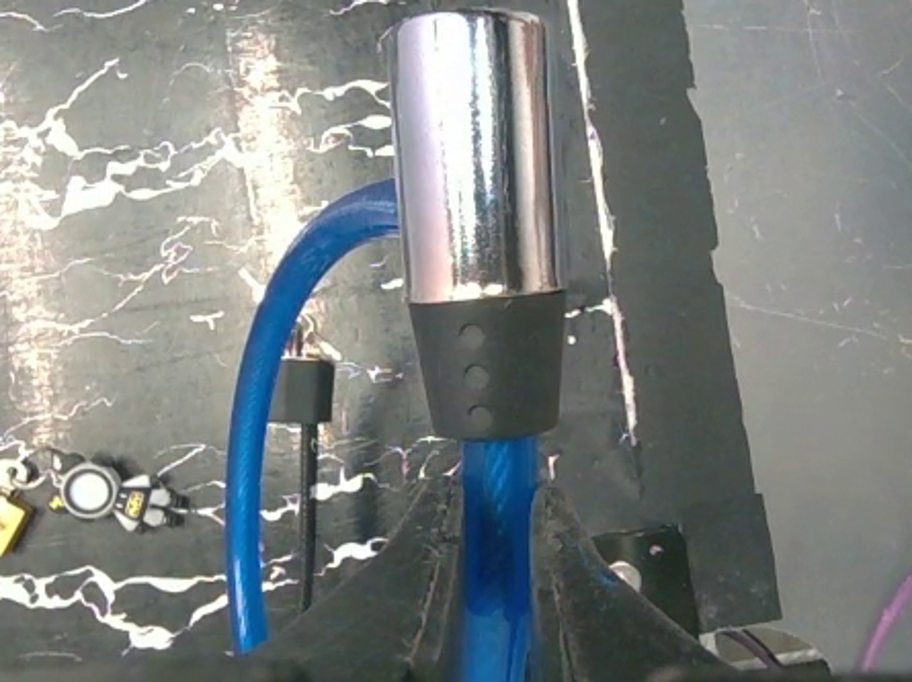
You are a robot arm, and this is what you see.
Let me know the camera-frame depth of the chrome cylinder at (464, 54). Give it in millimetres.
118 millimetres.
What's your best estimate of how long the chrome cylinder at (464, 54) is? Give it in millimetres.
38 millimetres.
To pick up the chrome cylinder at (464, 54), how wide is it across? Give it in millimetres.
21 millimetres.
